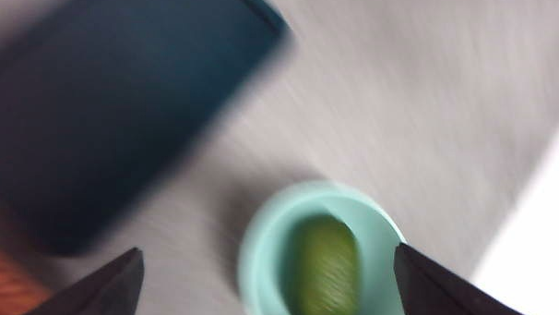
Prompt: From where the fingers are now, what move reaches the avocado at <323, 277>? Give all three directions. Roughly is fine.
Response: Right: 36 millimeters, then down: 110 millimeters, then forward: 138 millimeters.

